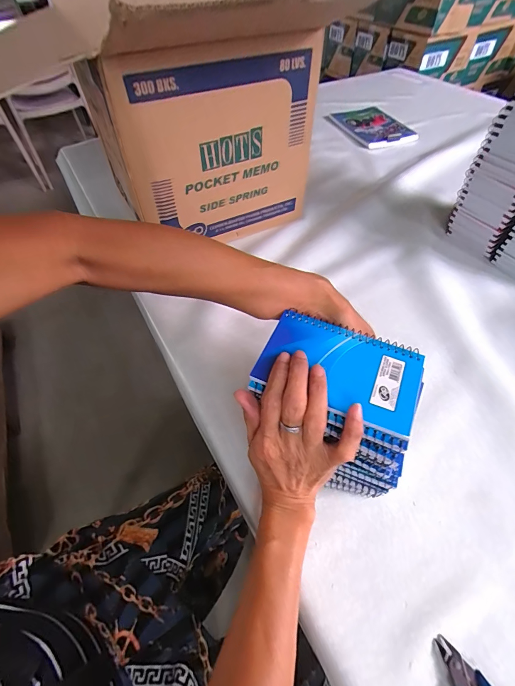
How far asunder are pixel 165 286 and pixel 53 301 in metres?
1.247

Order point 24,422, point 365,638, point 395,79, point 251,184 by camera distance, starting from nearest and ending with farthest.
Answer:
point 365,638 → point 251,184 → point 395,79 → point 24,422

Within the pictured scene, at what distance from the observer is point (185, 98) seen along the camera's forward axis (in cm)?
42.0

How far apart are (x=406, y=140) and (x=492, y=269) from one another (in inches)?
20.01

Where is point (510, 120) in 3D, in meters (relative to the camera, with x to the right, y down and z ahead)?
(0.364, -0.319, 0.469)

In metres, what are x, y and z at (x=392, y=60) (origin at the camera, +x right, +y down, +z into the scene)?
(0.867, -1.813, 2.099)

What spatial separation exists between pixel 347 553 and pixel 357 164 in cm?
79.5

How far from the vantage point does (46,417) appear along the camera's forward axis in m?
1.357

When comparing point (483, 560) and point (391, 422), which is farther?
point (483, 560)

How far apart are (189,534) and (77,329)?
41.33 inches

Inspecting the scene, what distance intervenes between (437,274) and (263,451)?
46.3 cm

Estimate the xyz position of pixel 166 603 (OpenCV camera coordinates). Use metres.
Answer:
(-0.124, 0.357, 0.462)

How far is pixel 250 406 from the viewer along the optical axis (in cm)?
27.5

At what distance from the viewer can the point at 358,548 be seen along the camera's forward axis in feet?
1.079

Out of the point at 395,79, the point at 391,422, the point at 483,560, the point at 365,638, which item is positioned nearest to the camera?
the point at 391,422

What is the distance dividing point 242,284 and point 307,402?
12.0 centimetres

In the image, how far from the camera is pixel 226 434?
40.4cm

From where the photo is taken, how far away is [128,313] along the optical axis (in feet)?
4.263

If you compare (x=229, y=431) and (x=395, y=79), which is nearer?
(x=229, y=431)

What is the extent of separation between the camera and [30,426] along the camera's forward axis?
1350mm

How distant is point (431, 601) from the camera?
0.302m

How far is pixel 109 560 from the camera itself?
1.509 feet

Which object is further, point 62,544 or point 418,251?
point 418,251
